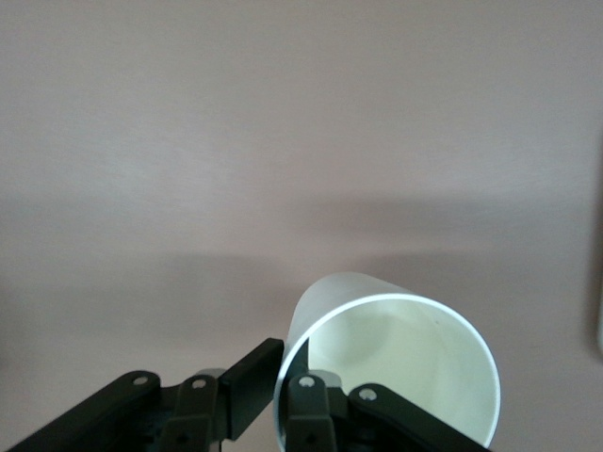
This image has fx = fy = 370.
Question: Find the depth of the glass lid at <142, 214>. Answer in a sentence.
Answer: This photo doesn't show any glass lid.

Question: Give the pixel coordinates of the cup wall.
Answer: <385, 349>

